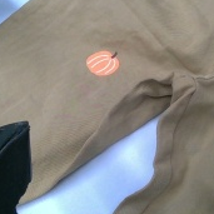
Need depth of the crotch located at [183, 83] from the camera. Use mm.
163 mm
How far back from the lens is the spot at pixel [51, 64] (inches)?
8.9 in
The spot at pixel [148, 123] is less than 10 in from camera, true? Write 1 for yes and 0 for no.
1
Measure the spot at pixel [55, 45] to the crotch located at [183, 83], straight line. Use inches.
4.8 in
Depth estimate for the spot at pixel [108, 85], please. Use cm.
19.9 cm
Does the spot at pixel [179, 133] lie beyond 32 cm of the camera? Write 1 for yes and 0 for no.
0
